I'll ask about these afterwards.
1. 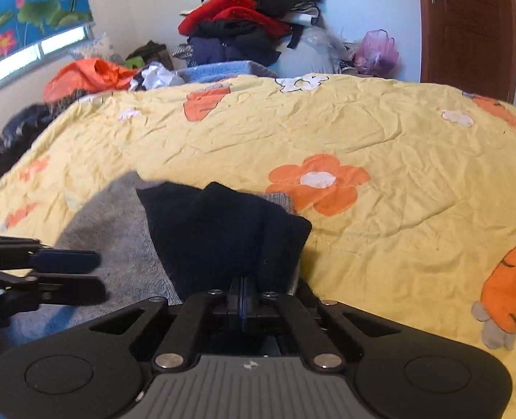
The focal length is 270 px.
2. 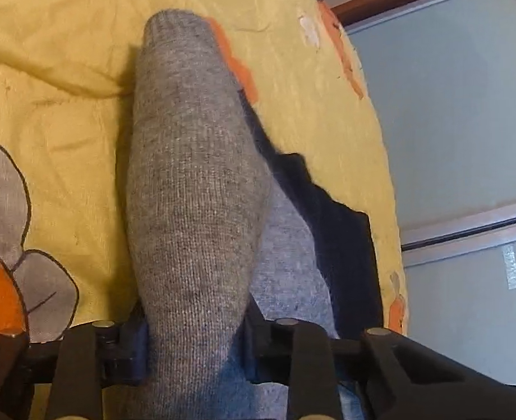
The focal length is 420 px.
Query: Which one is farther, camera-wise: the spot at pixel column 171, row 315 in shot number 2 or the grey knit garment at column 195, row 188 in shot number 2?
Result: The grey knit garment at column 195, row 188 in shot number 2
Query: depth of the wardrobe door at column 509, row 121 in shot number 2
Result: About 100.3 centimetres
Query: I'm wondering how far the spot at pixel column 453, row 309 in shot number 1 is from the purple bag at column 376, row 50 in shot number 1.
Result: About 182.4 centimetres
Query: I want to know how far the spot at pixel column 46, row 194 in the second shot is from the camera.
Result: About 13.1 centimetres
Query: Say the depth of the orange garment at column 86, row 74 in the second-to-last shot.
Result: About 72.6 centimetres
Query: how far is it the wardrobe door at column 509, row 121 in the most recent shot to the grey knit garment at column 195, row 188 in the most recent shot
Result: About 115.2 centimetres
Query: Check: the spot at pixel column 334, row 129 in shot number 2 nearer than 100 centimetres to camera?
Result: Yes
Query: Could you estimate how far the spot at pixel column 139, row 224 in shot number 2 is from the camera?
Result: About 14.2 centimetres
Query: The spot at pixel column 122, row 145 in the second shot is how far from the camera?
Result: About 17.1 centimetres
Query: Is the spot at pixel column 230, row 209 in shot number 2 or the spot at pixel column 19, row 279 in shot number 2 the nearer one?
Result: The spot at pixel column 19, row 279 in shot number 2
